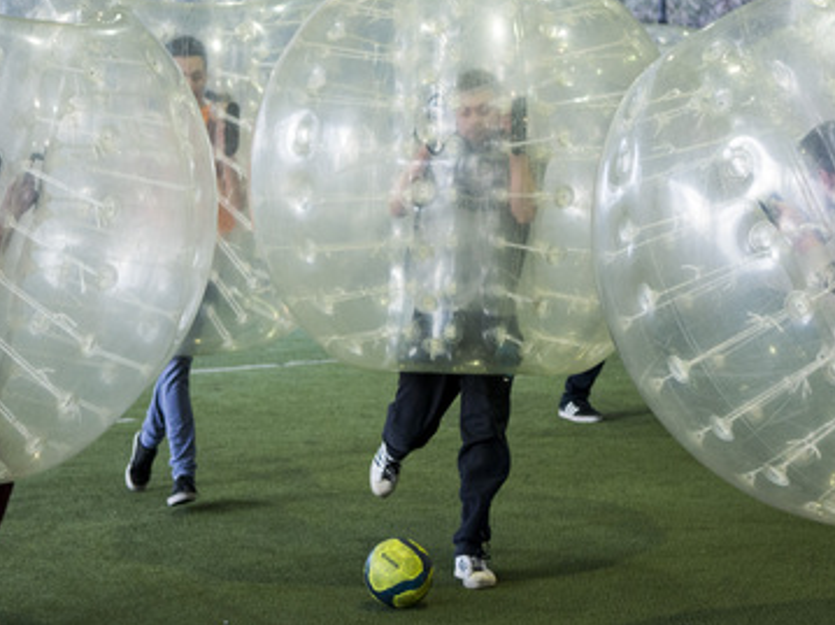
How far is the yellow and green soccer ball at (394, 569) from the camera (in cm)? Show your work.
Endpoints: (398, 537), (398, 609)
Physical size ~ 19.4 cm
Size in the image = 609 - 537 = 72 px
Focal length ~ 1550 px
Depth = focal length * physical size / size in the image = 1550 * 19.4 / 72 = 417.6 cm
